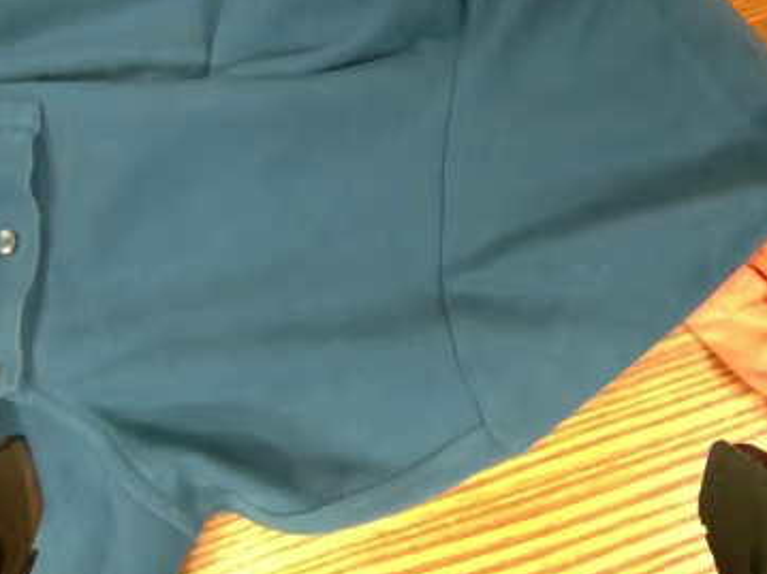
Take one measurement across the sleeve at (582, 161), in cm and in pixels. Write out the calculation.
Physical span: about 16.1 cm
Opposite edges: (466, 26), (702, 302)
Span in the image = sqrt((702 - 466)^2 + (302 - 26)^2) = 363 px
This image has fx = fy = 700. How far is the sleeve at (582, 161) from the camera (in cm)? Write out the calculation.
Depth = focal length * physical span / span in the image = 700 * 16.1 / 363 = 31.0 cm
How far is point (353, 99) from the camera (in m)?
0.319
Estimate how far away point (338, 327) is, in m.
0.305
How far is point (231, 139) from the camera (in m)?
0.319
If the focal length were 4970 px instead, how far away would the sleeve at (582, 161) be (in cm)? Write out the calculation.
Depth = focal length * physical span / span in the image = 4970 * 16.1 / 363 = 220.4 cm
